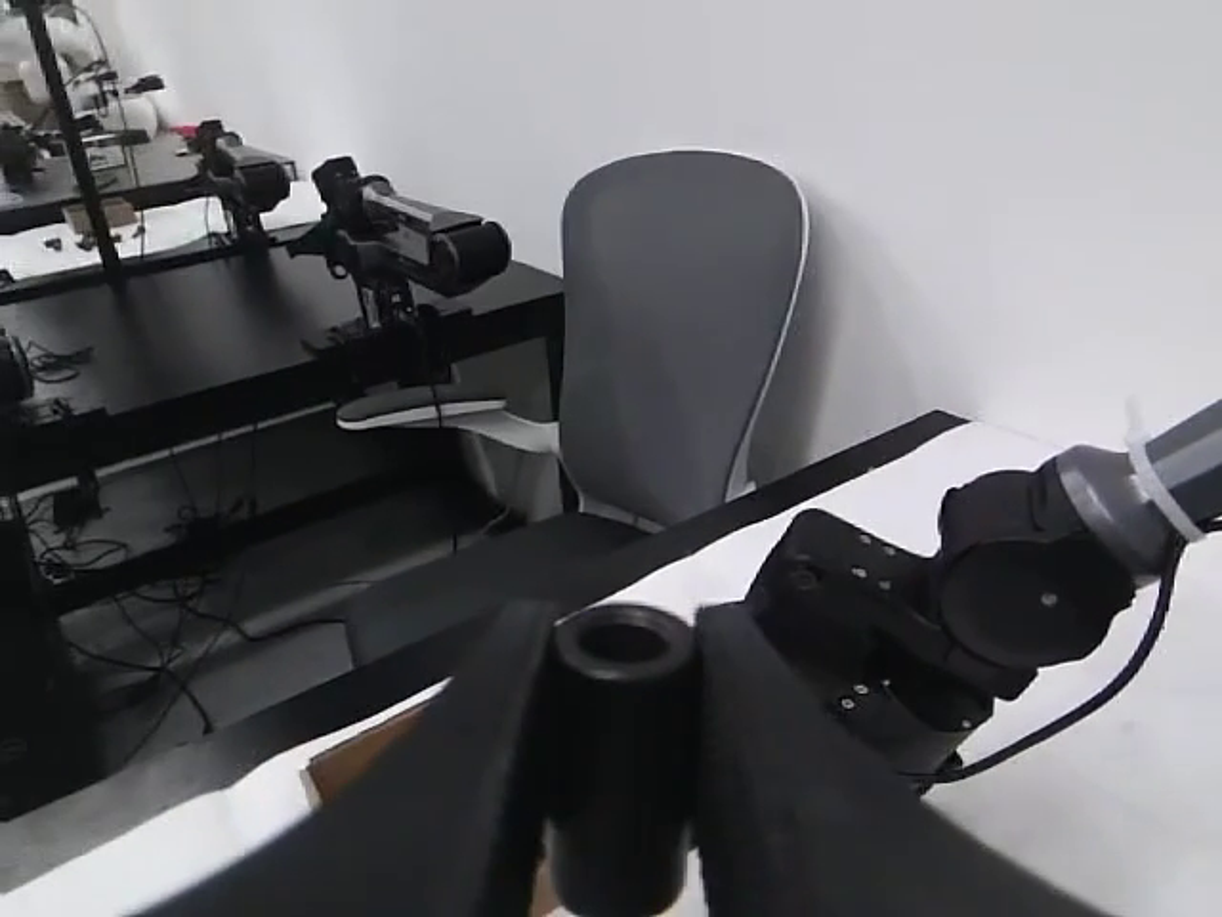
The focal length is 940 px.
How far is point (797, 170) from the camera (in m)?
1.08
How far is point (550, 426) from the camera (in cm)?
149.1
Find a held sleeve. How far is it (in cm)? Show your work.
Position in the image: (621, 767)
Edge pixels: (558, 758), (695, 763)
Size in the image = √((695 − 558)² + (763 − 758)²) = 137 px
Real size ≈ 1.5 cm
Depth = focal length × real size / size in the image = 940 × 1.5 / 137 = 10.3 cm
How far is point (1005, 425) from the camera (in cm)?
97.9
